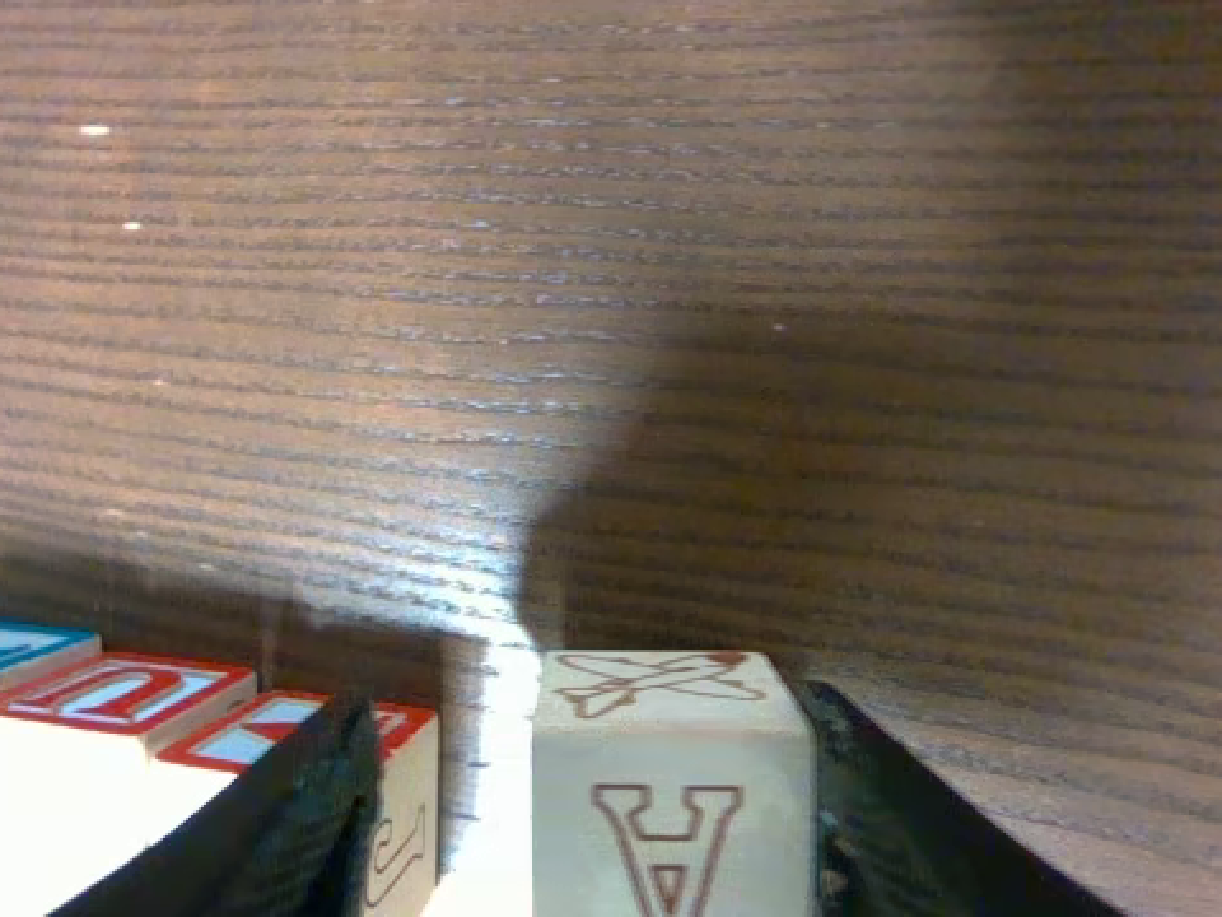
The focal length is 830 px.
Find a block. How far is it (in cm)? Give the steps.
Position in the image: (670, 729)
Edge pixels: (533, 783), (813, 783)
Apparent span = 813 - 533 = 280 px
Physical span: about 2.9 cm
Depth = focal length * physical span / apparent span = 830 * 2.9 / 280 = 8.6 cm
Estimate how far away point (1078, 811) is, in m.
0.11
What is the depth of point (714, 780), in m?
0.08
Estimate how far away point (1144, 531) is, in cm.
10.6
